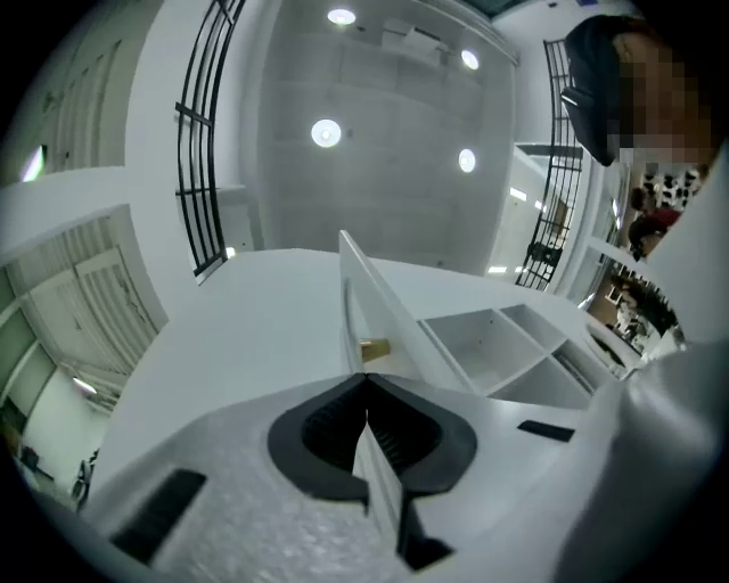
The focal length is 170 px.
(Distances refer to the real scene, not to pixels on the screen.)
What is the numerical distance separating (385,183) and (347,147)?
1243 millimetres

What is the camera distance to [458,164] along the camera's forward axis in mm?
3522

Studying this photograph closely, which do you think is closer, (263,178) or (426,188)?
(263,178)

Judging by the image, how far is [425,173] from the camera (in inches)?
146.07

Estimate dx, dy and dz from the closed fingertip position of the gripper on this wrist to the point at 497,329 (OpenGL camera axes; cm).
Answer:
(59.5, -12.9, -55.8)

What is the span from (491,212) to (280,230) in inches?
235.72

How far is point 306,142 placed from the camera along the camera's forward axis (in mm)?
3037

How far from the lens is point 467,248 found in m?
4.883

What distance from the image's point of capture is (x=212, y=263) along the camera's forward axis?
1560 millimetres

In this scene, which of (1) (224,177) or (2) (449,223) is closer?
(1) (224,177)

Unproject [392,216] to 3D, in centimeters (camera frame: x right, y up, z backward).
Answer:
(70.1, 194.1, -432.1)

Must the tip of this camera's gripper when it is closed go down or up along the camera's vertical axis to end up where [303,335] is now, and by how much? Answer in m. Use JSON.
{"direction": "down", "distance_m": 0.175}

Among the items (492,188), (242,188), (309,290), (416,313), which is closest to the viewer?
(416,313)

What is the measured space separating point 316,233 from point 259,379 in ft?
13.714

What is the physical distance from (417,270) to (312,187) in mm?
3415

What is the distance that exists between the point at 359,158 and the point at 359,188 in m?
0.704

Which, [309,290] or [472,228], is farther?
[472,228]

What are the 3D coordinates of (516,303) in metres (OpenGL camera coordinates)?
(1.379, -0.123, -1.277)

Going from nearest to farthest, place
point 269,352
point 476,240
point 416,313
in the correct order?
point 269,352 → point 416,313 → point 476,240

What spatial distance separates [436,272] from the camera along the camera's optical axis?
1727 mm

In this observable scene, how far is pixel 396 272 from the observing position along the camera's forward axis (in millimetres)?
1636

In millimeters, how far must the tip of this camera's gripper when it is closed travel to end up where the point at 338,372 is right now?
623

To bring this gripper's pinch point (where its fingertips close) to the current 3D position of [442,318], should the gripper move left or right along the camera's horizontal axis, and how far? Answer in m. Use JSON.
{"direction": "right", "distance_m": 0.282}

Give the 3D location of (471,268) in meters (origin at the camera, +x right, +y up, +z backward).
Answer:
(3.535, 0.738, -5.243)

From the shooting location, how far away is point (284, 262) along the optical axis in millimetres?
1679

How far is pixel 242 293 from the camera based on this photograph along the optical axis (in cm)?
111.1

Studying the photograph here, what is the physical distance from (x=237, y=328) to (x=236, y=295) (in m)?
0.398
